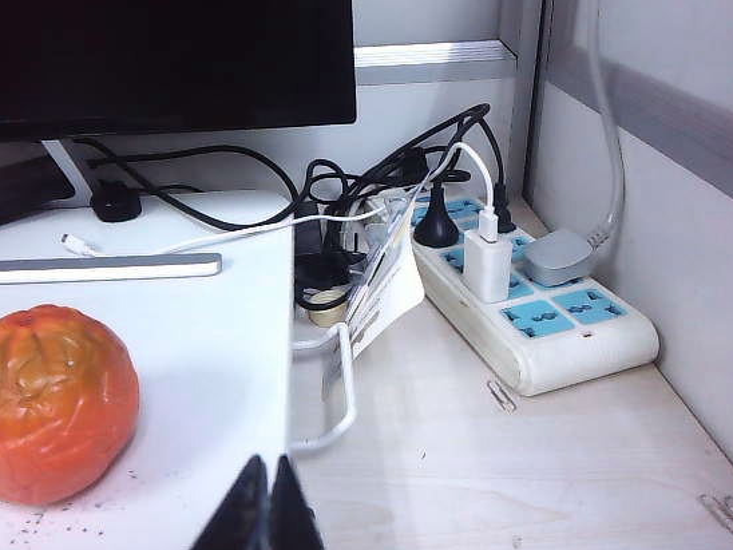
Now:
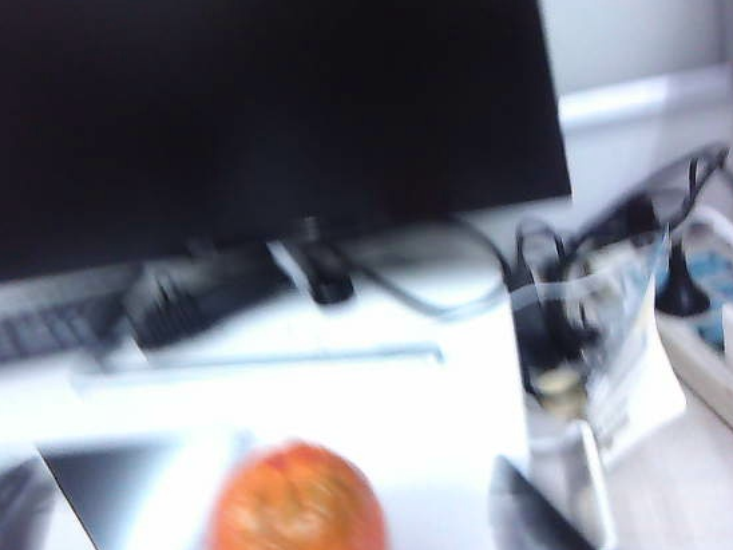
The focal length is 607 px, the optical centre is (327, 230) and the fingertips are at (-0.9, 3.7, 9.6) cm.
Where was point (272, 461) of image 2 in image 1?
[17, 317]
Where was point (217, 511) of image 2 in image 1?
out of view
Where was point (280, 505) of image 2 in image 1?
[21, 357]
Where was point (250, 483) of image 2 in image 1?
out of view
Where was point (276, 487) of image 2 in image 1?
[18, 341]
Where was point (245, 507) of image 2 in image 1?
out of view
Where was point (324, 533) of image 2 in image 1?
[68, 383]
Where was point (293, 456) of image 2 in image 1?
[41, 313]
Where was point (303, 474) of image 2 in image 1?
[50, 329]
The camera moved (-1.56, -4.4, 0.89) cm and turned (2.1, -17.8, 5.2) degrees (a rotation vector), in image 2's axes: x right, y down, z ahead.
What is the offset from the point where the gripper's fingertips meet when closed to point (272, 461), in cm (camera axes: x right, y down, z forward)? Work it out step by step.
Same point in image 1: (17, 317)
Lens distortion: small
Without the rotation = (17, 317) rotated by (-2.1, 17.8, -5.2) degrees = (236, 348)
Shift in y = 348 − 461 = -113 px
Pixels from centre = 348 − 230 = 118 px
Depth = (focal length × move down − pixels from centre × move ahead) / shift = (607 × (-4.4) − 118 × 0.89) / (-113) = (-2670.8 − 105.02) / (-113) = -2775.82 / (-113) = 24.6 cm
Right of the camera = (x − centre x) × depth / focal length = (272 − 327) × 24.6 / 607 = -2.2 cm
Down from the camera = (y − centre y) × depth / focal length = (461 − 230) × 24.6 / 607 = 9.4 cm
From the fingertips = (right, down, depth) − fingertips = (-2.2, 9.4, 24.6) − (-0.9, 3.7, 9.6) = (-1.3, 5.7, 15.0) cm
Between the fingers? no
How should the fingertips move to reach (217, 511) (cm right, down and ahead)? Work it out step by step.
Same point in image 1: out of view, so can't triangulate
Estimated depth ≈ 24.6 cm
Right of the camera = (x − centre x) × depth / focal length = (217 − 327) × 24.6 / 607 = -4.5 cm
Down from the camera = (y − centre y) × depth / focal length = (511 − 230) × 24.6 / 607 = 11.4 cm
From the fingertips = (right, down, depth) − fingertips = (-4.5, 11.4, 24.6) − (-0.9, 3.7, 9.6) = (-3.6, 7.7, 15.0) cm
Between the fingers? no
